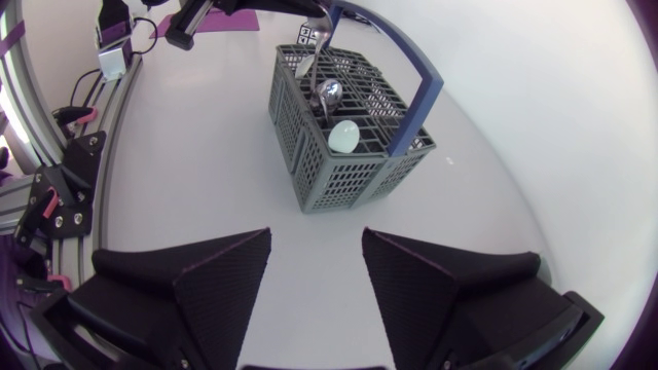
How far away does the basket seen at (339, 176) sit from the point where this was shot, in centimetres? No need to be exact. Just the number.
23
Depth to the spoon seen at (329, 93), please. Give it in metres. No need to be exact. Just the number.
0.21
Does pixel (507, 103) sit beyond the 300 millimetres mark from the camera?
yes
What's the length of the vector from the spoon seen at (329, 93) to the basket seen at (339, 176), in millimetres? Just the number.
83
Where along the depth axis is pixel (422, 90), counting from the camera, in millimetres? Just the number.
171
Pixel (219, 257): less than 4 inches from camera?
yes
